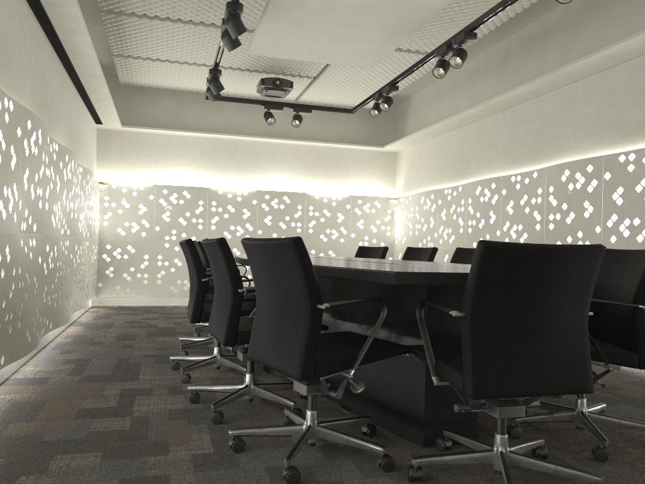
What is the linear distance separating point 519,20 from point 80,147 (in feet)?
13.3

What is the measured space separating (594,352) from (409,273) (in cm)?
85

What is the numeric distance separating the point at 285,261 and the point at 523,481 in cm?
102

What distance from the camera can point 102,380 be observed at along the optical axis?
9.57 ft

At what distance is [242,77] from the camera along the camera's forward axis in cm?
584

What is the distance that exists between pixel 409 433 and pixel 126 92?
565 centimetres

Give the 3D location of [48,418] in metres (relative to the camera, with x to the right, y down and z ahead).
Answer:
(-1.11, 0.72, 2.27)

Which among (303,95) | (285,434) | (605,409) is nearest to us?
(285,434)

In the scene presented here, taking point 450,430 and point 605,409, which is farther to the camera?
point 605,409

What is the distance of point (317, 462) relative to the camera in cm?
188

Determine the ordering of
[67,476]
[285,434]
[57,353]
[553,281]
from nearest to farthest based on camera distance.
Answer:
[553,281]
[67,476]
[285,434]
[57,353]

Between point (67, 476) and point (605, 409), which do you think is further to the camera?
point (605, 409)

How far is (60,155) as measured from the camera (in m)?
3.91

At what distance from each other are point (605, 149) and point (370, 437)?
9.38 feet

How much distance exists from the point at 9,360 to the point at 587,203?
12.4ft

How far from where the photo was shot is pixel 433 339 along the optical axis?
2064 mm

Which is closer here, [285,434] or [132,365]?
[285,434]

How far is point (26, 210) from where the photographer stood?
127 inches

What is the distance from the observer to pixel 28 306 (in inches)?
121

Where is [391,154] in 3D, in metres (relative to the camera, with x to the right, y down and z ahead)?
(0.91, -1.15, 7.39)

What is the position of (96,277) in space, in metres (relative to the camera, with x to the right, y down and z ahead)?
(-2.51, 0.39, 6.19)

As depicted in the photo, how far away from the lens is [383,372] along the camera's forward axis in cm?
227

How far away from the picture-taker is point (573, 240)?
4.09 meters
